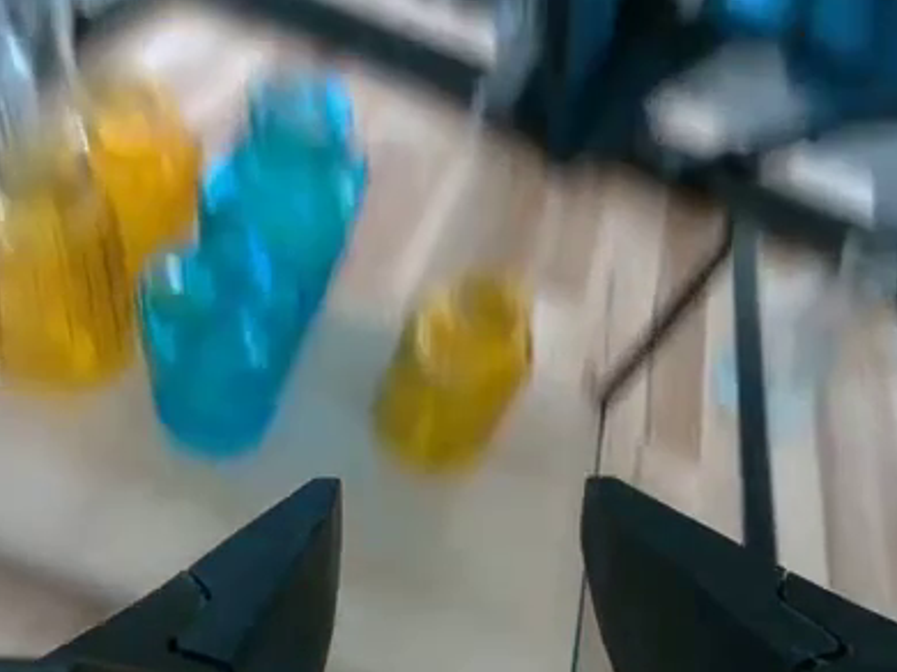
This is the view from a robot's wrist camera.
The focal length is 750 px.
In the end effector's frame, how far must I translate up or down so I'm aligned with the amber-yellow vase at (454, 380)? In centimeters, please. down: 5.7 cm
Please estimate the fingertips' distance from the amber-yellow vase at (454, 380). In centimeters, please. 22.3 cm
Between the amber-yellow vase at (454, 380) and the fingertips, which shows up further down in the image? the fingertips
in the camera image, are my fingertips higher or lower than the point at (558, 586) higher
